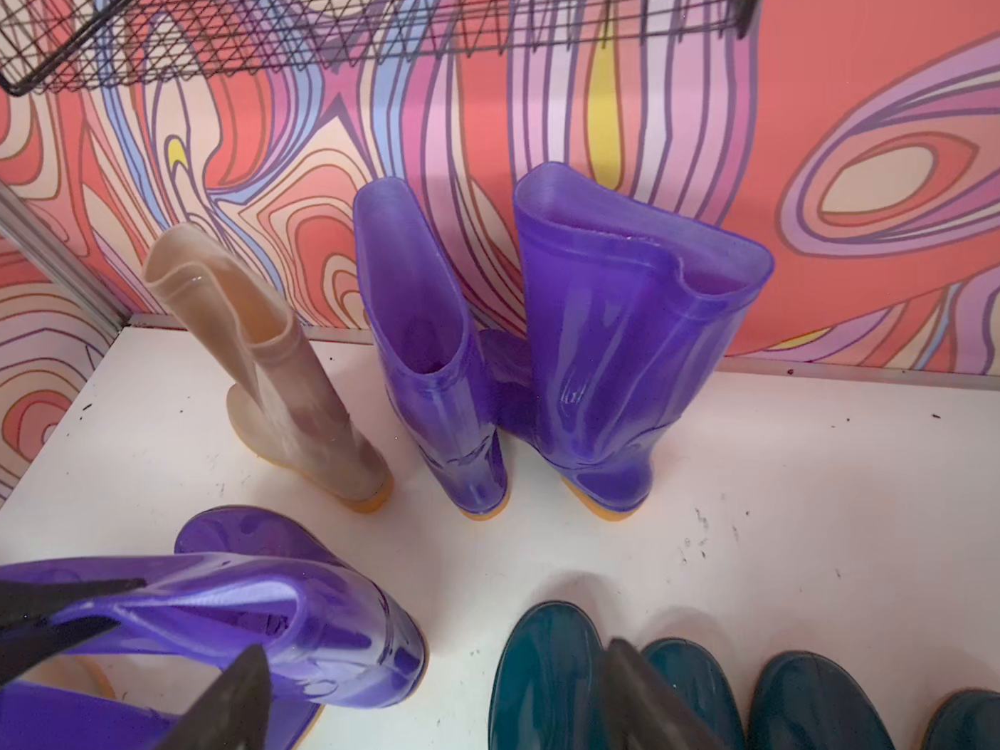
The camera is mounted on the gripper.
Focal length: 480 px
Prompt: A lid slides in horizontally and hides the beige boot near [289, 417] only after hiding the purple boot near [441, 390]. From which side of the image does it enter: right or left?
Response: right

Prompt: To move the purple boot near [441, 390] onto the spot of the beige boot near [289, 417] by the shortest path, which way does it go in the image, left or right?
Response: left

